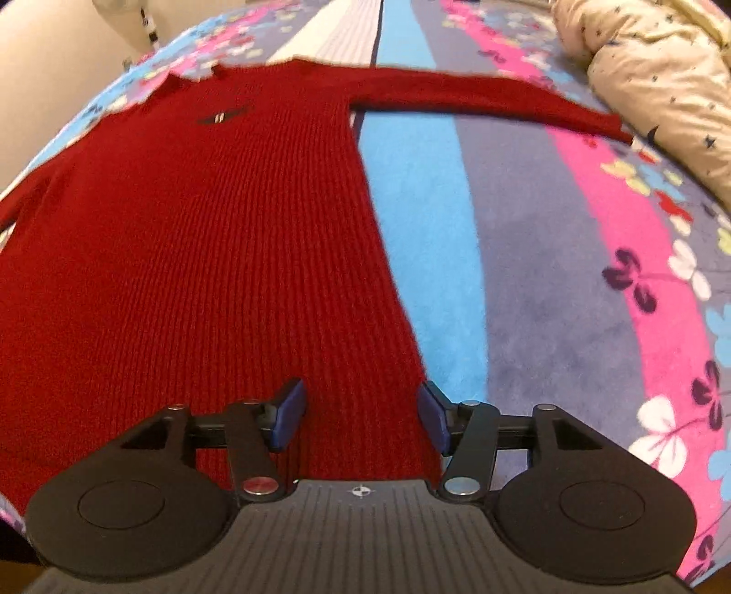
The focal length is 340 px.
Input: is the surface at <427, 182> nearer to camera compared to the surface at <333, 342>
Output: No.
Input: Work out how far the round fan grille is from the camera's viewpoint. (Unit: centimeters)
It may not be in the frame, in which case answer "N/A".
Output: N/A
